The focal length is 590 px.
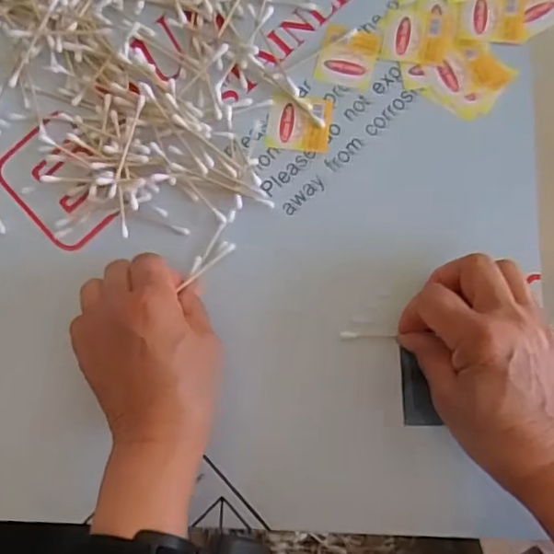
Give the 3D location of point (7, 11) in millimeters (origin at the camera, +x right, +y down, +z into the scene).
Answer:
(-198, -195, 434)

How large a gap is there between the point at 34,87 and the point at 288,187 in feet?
0.649

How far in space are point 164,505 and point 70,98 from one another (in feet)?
0.944

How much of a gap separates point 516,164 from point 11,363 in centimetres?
36.8

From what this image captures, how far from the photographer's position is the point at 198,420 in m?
0.320

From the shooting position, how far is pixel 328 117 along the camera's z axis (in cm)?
41.1

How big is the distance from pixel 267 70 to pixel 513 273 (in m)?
0.215

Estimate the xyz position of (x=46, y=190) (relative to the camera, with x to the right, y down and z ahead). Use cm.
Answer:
(-16.1, -6.0, 41.3)

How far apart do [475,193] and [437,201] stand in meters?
0.025

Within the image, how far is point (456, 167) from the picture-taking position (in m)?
0.401

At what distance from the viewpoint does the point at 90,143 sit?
1.342 feet

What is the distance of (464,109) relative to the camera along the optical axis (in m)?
0.403

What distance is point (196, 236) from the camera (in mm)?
397

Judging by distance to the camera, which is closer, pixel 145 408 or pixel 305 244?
pixel 145 408

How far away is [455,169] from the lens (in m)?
0.401

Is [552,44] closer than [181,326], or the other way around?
[181,326]

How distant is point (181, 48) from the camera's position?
1.395 ft

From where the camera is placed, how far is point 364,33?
1.376 feet

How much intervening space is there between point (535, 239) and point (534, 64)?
122 mm

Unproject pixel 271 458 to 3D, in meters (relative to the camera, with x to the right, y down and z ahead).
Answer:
(-0.003, 0.115, 0.374)

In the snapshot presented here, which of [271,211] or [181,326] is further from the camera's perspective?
[271,211]
